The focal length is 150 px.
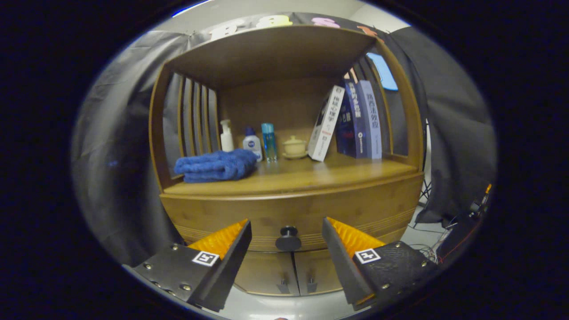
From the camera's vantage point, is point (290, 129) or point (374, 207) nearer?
point (374, 207)

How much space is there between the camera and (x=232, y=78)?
407 millimetres

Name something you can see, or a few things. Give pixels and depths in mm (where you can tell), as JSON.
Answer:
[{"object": "drawer", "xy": [355, 213], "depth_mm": 209}, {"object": "round dark knob", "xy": [288, 238]}, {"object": "small white bottle", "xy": [252, 143], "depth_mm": 475}, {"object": "folded blue towel", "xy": [216, 166], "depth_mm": 266}, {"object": "wooden cabinet", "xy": [289, 208], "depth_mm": 209}, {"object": "shelf roof", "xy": [271, 51]}]

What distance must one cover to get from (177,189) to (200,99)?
34.9 cm

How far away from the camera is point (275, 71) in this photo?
1.348 feet

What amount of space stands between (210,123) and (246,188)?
409mm

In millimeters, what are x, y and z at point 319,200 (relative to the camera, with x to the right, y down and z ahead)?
(47, 58, 204)

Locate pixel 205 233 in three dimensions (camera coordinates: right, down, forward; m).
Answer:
(-0.166, 0.155, 0.230)

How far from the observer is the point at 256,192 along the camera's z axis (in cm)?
21.3

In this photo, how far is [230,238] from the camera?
101mm

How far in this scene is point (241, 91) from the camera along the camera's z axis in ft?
1.656

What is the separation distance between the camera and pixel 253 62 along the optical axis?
32.4 cm

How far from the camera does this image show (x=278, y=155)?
542mm

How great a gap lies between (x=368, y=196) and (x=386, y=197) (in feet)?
0.139

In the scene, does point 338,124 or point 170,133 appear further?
point 170,133

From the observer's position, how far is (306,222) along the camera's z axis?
213mm

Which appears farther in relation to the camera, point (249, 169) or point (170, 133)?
point (170, 133)

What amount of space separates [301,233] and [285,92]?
544 millimetres
